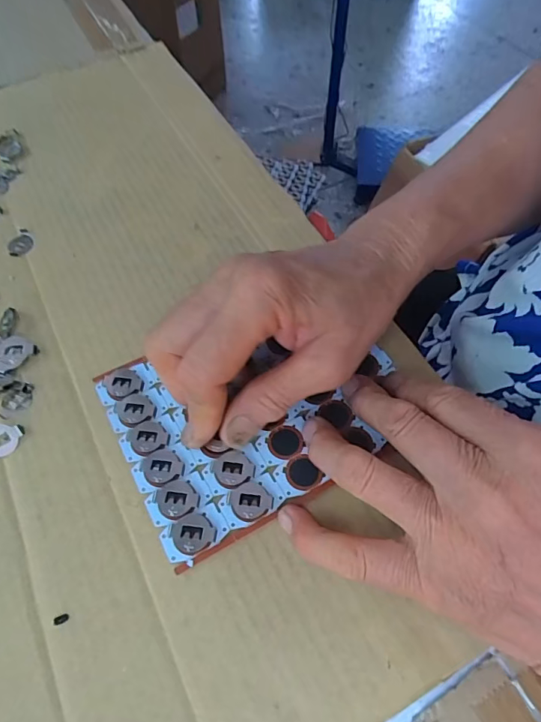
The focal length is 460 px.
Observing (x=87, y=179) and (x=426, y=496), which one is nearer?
(x=426, y=496)

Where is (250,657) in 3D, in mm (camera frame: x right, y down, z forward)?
(-8, 122, 183)

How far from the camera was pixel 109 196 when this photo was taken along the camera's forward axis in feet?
1.103

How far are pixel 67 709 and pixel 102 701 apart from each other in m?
0.014

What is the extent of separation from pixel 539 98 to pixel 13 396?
35.4 centimetres

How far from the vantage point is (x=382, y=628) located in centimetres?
18.8

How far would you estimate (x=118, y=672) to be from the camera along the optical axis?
0.181m

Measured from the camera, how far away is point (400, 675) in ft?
0.588

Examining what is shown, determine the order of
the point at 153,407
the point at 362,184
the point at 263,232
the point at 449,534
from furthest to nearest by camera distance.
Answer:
the point at 362,184, the point at 263,232, the point at 153,407, the point at 449,534

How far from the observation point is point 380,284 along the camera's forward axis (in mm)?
214

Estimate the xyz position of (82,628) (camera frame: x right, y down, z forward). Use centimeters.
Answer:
(-8.1, 11.4, 19.0)

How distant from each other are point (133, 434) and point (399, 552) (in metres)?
0.138

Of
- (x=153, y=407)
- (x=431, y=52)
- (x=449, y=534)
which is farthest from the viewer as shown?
(x=431, y=52)

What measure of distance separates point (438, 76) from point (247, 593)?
94.67 inches

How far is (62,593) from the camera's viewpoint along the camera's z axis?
0.197 meters

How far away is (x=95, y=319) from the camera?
10.94 inches

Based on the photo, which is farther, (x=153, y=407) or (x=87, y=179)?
(x=87, y=179)

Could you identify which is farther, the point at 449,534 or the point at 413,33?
the point at 413,33

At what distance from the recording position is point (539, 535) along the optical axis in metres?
0.150

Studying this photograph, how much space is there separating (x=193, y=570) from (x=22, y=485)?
0.317ft

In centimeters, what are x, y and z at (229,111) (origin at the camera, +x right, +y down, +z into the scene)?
(-15.5, -94.5, 177.8)

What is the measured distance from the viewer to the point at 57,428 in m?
0.239

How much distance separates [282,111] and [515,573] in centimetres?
196.6
